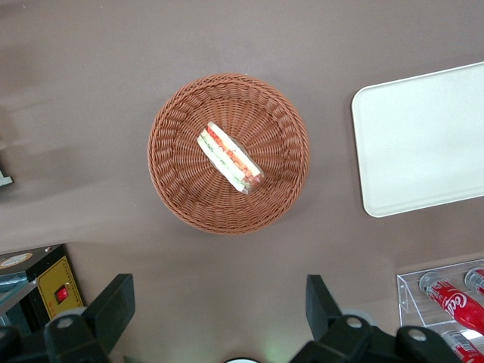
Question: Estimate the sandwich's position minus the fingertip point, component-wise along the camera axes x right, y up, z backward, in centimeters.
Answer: (-1.0, 9.8, -33.0)

